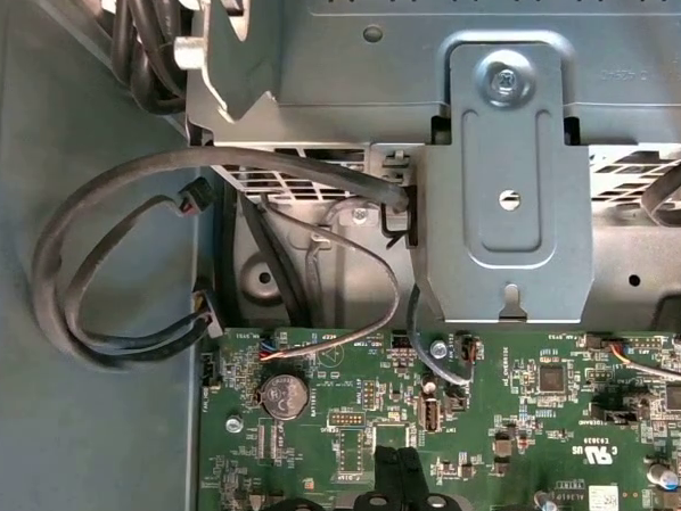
camera depth of the coin battery at (284,395): 202 millimetres
distance from the spot at pixel (382,503) to the coin battery at (284,395): 107 millimetres
depth at the spot at pixel (662,406): 200 millimetres
foreground pick, the spot at pixel (670,57) vs the spot at pixel (8,252): The spot at pixel (8,252)
the spot at pixel (382,503) vs the spot at pixel (532,26) farther: The spot at pixel (532,26)
the spot at pixel (7,355) depth: 98 millimetres
distance camera to the spot at pixel (484,83): 134 millimetres
distance the spot at pixel (670,57) to the spot at pixel (484,83): 55 millimetres
